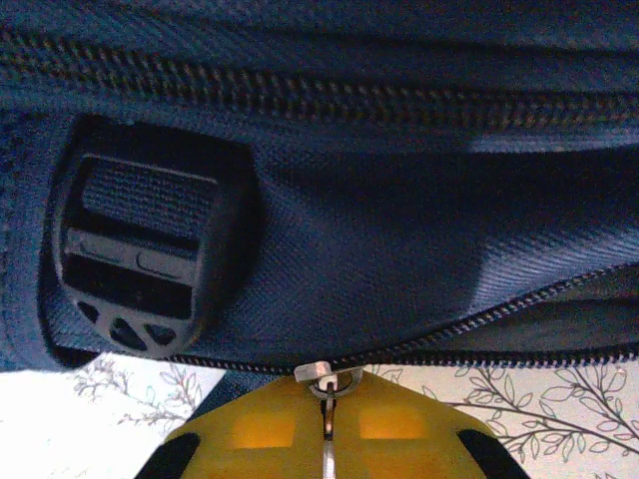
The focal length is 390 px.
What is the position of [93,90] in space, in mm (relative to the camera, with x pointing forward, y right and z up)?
(61, -36, 24)

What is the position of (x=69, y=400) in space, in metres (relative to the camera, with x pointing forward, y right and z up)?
(0.124, -0.081, -0.052)

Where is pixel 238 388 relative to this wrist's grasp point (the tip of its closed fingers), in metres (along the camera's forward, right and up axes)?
(0.021, -0.026, -0.008)

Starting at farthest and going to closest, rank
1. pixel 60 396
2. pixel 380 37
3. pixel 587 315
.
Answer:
pixel 60 396
pixel 587 315
pixel 380 37

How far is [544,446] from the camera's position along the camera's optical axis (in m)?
0.11

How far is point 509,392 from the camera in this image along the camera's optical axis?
0.12 m

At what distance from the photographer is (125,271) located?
71 millimetres

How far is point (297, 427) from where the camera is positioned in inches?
2.60

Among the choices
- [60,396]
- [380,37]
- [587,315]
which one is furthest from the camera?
[60,396]

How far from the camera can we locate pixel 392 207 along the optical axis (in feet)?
0.24

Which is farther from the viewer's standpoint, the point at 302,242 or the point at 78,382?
the point at 78,382

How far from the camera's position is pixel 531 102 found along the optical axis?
0.06 metres

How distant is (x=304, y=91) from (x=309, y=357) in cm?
5.4

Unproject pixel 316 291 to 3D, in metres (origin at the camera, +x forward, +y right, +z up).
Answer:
(0.078, -0.001, -0.010)

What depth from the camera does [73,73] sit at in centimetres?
6.0

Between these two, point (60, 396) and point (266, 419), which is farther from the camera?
point (60, 396)

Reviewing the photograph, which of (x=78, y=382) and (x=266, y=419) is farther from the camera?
(x=78, y=382)

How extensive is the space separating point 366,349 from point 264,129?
51 millimetres

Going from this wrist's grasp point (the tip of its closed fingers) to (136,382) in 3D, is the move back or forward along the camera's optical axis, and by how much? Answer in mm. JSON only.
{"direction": "forward", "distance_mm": 30}

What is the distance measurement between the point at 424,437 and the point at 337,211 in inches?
1.64

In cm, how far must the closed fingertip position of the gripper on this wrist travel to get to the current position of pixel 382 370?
3.1

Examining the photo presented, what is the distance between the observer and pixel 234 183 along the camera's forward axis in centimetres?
6.8

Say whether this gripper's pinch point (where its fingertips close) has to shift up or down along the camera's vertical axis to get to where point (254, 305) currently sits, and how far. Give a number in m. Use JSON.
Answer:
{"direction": "up", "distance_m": 0.022}

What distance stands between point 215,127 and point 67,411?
114 millimetres

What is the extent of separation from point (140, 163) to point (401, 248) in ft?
0.16

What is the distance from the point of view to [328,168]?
7.0 centimetres

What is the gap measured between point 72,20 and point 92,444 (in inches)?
4.79
